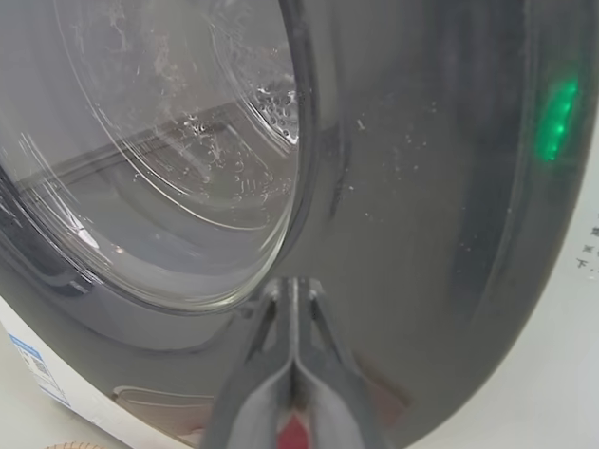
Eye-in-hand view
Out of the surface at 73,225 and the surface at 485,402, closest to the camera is the surface at 485,402.
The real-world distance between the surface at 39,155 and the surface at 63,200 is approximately 0.040 m.
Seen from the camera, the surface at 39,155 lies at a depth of 0.359 m.
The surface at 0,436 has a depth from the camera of 0.546 m.
